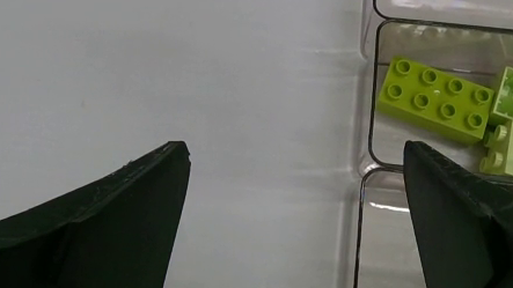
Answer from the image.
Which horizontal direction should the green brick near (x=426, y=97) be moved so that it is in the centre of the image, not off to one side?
left
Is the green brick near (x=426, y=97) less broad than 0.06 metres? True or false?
true
